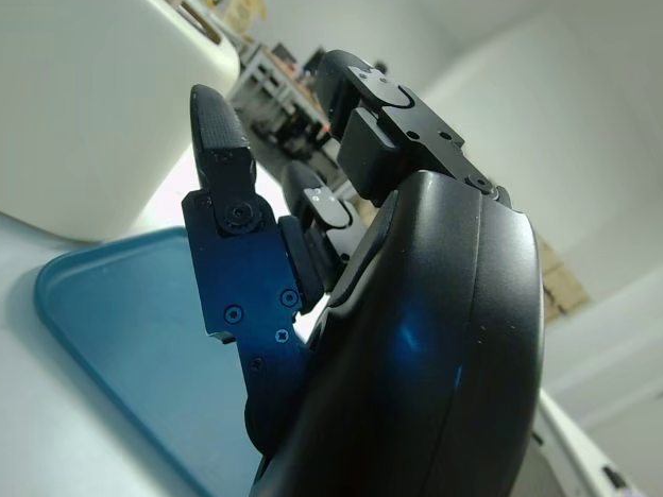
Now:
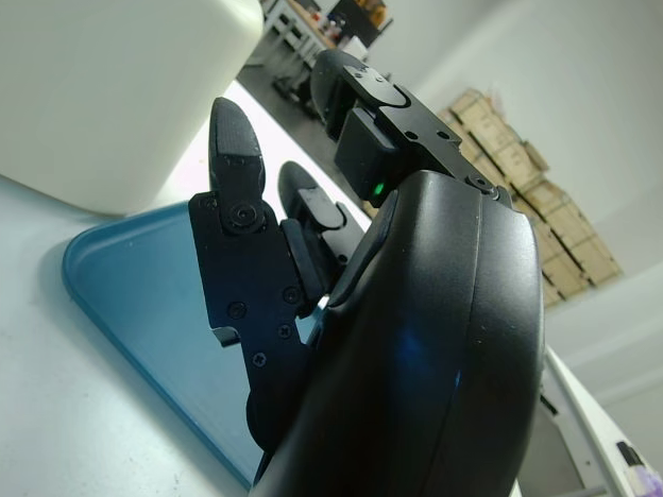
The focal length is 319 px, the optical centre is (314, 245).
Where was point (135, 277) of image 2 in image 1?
[108, 303]
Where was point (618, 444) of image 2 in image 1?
[604, 469]
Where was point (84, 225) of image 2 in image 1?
[58, 252]
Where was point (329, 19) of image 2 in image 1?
[305, 70]
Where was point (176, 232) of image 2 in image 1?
[152, 258]
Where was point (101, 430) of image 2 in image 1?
[68, 458]
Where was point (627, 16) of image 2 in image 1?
[573, 63]
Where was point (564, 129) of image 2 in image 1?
[523, 165]
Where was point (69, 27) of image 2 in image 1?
[56, 64]
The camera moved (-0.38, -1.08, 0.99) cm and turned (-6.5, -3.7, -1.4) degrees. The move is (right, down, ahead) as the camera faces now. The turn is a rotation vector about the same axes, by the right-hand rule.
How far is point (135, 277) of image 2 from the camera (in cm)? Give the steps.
Same point in image 1: (108, 303)
Lens distortion: small
Corrected for the turn = (108, 303) rotated by (6.5, 3.7, 1.4) degrees = (138, 260)
Parallax in y = 260 - 277 = -17 px
Pixels from centre = 260 - 245 = 15 px
Depth = (focal length * move down - pixels from centre * move ahead) / parallax = (319 * (-1.08) - 15 * 0.99) / (-17) = (-344.52 - 14.85) / (-17) = -359.37 / (-17) = 21.1 cm
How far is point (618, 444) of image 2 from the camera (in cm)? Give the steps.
Same point in image 1: (604, 469)
Lens distortion: too large to triangulate
Depth by eye: about 117.6 cm
